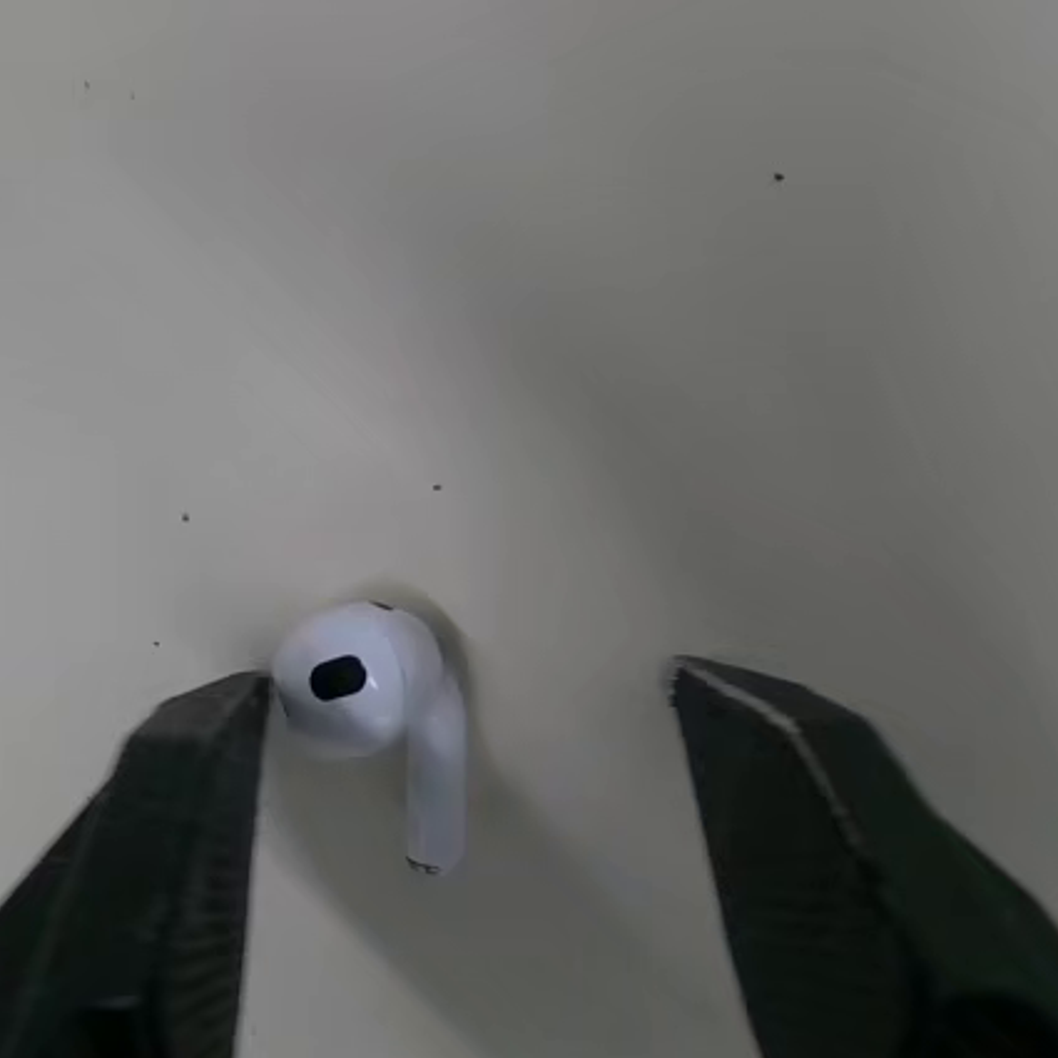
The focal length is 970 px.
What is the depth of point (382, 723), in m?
0.098
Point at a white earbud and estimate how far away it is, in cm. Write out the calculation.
Pixel: (364, 678)
Opposite edges: (309, 620), (464, 796)
Span in pixels = √((464 - 309)² + (796 - 620)²) = 235 px
Physical span ≈ 2.5 cm
Distance = focal length · physical span / span in pixels = 970 · 2.5 / 235 = 10.3 cm
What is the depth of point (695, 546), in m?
0.098
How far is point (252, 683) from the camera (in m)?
0.095
